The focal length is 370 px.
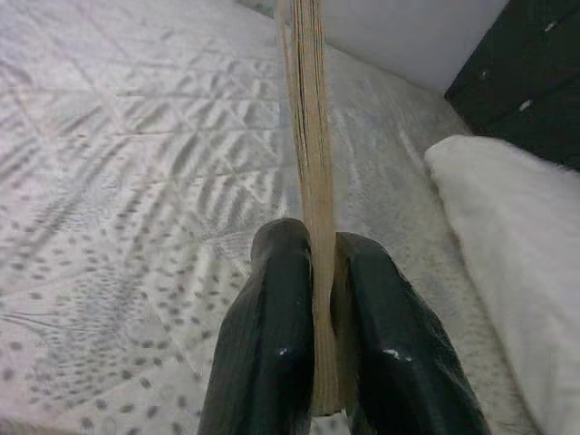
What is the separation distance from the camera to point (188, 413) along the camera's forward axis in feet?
0.875

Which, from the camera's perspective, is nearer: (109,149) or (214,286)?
(214,286)

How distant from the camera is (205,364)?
0.976ft

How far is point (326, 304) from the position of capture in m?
0.086

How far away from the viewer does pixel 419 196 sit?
0.713 meters

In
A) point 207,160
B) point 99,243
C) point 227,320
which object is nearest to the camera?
point 227,320

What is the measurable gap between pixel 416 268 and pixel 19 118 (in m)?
0.535

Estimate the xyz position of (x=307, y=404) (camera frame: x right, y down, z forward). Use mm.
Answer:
(3, 33, 64)

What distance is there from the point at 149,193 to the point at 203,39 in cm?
57.6

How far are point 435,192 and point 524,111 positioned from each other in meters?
0.496

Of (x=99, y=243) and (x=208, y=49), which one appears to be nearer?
(x=99, y=243)

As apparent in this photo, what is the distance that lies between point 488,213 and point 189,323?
1.577 ft

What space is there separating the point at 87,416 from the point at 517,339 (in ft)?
1.494

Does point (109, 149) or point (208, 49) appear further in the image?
point (208, 49)

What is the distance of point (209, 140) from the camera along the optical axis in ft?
1.782

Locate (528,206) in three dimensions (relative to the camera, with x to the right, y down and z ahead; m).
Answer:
(0.349, -0.015, 0.543)

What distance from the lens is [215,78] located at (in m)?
0.711

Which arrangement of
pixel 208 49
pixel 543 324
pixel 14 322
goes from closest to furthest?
pixel 14 322 < pixel 543 324 < pixel 208 49

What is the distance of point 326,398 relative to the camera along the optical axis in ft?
0.273

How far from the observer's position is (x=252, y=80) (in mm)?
780

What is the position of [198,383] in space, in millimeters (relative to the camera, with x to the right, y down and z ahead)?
(-73, 130, 285)

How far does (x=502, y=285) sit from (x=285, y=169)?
13.67 inches

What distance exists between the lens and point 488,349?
467 millimetres
